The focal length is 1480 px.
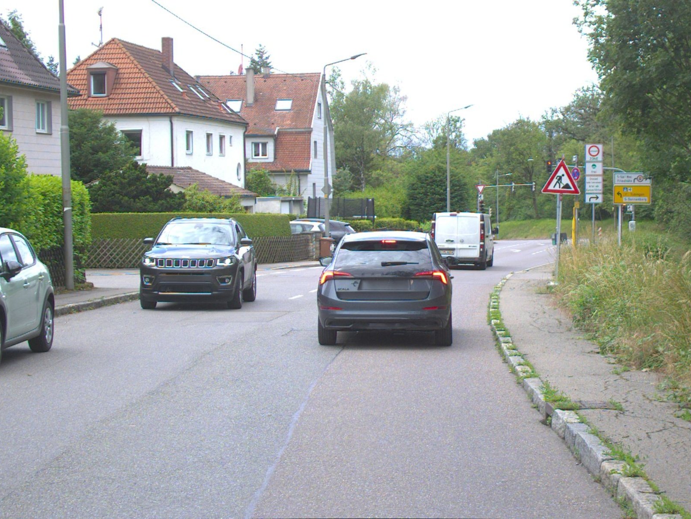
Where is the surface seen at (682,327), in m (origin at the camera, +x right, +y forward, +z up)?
(3.22, 14.09, -0.65)

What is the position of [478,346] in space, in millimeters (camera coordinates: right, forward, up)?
(1741, 19370, -1132)

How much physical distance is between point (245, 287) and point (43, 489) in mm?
17535

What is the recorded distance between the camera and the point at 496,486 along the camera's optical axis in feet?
30.1

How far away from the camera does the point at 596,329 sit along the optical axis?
19790mm

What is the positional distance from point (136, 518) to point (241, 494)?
81cm

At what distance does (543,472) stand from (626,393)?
11.9 ft

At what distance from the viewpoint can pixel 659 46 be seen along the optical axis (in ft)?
120

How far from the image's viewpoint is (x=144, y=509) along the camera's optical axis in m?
8.13

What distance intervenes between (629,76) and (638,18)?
149 centimetres

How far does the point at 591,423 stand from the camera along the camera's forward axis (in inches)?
428

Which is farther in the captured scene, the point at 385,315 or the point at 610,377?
the point at 385,315

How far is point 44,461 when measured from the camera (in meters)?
9.61

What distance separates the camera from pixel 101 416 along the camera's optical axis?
12.0 m

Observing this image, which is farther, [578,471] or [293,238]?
[293,238]

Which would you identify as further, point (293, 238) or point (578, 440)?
point (293, 238)

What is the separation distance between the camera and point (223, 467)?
960 cm

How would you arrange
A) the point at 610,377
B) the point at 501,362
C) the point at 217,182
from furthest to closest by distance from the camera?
the point at 217,182, the point at 501,362, the point at 610,377

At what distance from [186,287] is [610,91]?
51.6 feet

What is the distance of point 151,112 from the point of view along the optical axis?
2907 inches

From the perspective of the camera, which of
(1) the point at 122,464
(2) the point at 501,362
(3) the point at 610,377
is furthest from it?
(2) the point at 501,362

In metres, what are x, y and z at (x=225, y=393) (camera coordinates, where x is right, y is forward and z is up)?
(-1.12, 13.82, -1.24)

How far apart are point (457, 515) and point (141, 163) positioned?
61.4 metres
